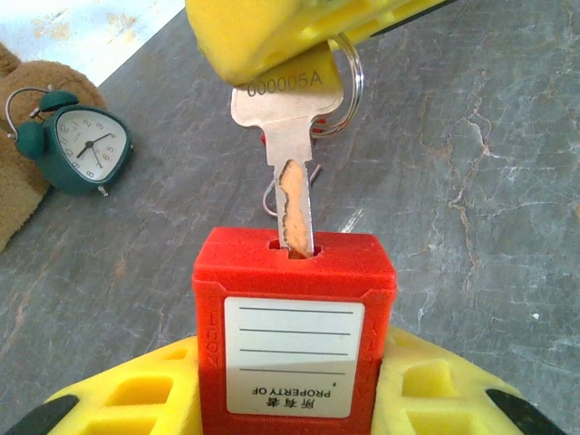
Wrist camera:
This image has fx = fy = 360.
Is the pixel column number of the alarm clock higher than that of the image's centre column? no
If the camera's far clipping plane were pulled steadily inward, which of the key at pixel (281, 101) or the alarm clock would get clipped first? the alarm clock
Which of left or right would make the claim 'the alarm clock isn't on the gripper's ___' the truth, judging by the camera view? right
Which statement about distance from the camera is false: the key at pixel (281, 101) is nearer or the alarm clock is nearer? the alarm clock is nearer
